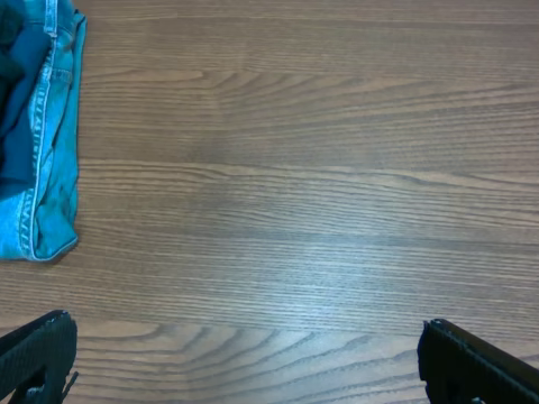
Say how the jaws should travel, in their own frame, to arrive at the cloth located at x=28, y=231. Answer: 195 mm left, then 91 mm down, then 204 mm forward
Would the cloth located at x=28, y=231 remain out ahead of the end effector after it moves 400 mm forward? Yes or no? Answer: no
